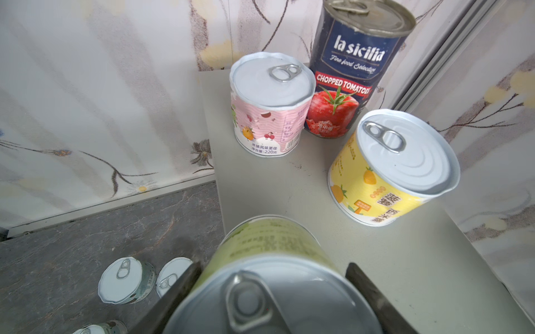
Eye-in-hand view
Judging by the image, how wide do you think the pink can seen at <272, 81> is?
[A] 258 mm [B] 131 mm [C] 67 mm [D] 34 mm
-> C
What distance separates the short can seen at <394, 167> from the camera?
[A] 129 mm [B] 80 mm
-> A
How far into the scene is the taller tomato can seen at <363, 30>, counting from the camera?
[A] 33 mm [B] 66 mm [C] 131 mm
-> C
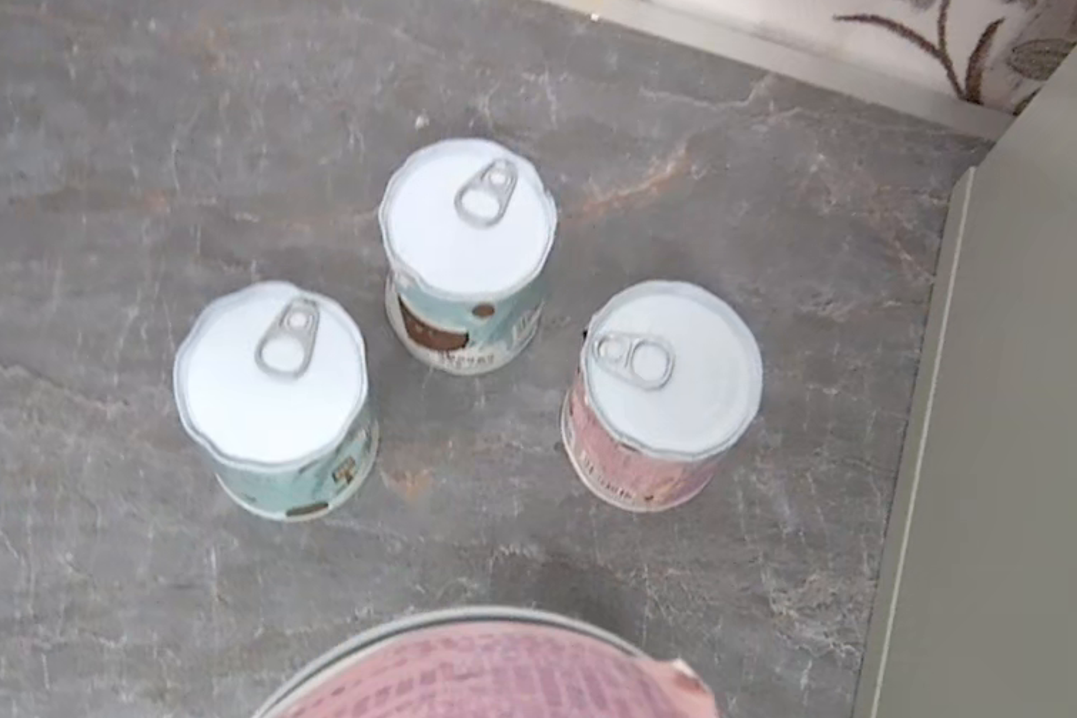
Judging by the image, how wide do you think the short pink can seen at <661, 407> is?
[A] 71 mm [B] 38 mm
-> A
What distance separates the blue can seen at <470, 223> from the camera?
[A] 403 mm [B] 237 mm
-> A
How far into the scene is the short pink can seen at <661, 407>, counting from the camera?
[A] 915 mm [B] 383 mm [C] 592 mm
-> B
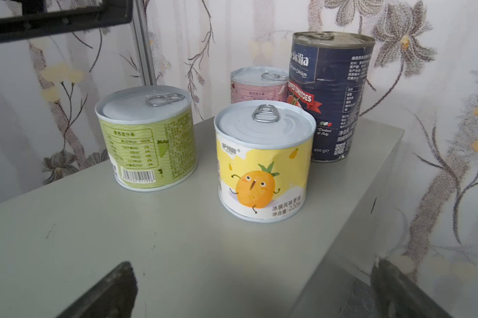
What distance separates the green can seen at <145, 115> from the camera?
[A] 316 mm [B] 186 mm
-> B
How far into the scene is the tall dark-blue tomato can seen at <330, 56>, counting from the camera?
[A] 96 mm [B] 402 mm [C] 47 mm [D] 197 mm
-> D
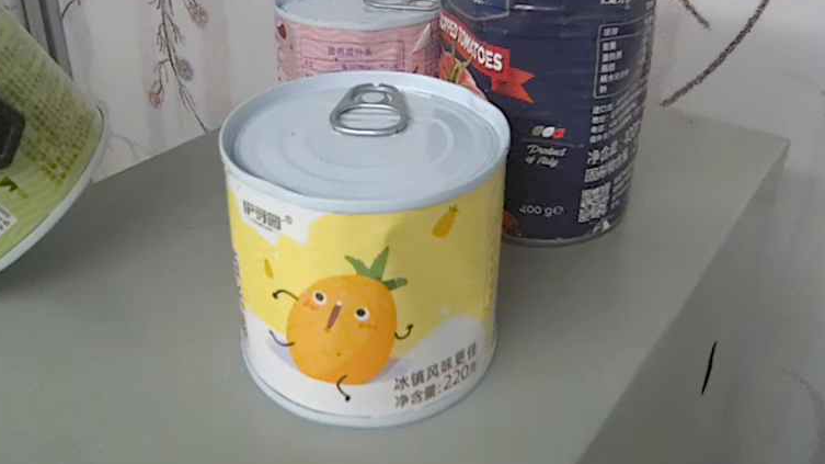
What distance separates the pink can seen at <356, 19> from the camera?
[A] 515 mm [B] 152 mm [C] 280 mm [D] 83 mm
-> C
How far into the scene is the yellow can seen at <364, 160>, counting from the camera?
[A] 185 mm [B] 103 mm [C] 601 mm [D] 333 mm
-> A
